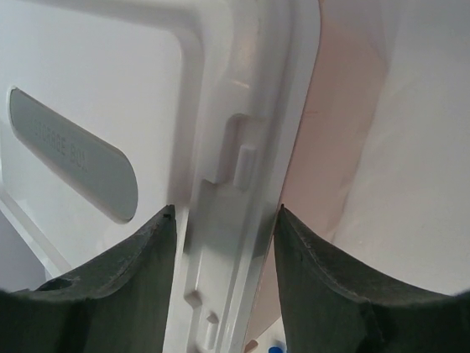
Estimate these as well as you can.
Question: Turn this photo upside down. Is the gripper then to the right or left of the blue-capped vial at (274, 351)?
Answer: Right

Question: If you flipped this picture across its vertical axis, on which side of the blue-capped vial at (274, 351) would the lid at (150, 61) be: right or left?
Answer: Right

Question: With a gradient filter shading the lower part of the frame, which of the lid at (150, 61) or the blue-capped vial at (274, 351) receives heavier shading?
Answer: The blue-capped vial

